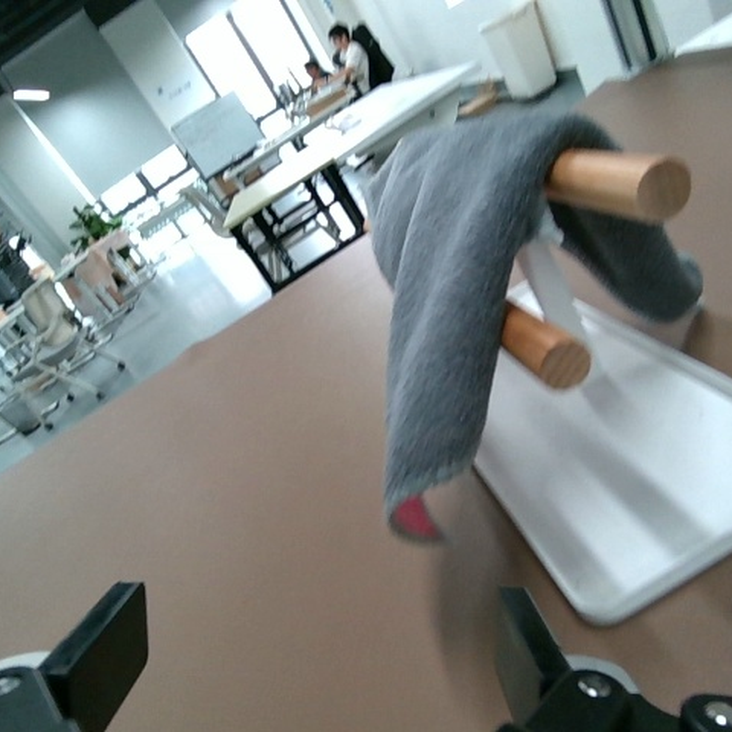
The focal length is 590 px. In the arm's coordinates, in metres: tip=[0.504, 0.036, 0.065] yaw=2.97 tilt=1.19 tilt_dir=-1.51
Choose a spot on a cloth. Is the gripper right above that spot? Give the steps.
Cloth: at (455, 199)
Spot straight below the gripper: (450, 729)
Error right in the image ≈ 0.081 m
Error up in the image ≈ 0.092 m
Image right, in the arm's axes = (cos(yaw), sin(yaw)) = (cos(2.97), sin(2.97)) = (-0.985, 0.171)
Image up, in the arm's axes = (-sin(yaw), cos(yaw)) = (-0.171, -0.985)
Move = error right × image right + error up × image up = 0.081 × (-0.985, 0.171) + 0.092 × (-0.171, -0.985) = (-0.096, -0.077) m
Target = tip + move = (0.504, 0.036) + (-0.096, -0.077) = (0.408, -0.041) m
Length of the move = √((-0.096)² + (-0.077)²) = 0.123 m
Lined up (within 0.02 m)? 0.123 ≥ 0.02, so no
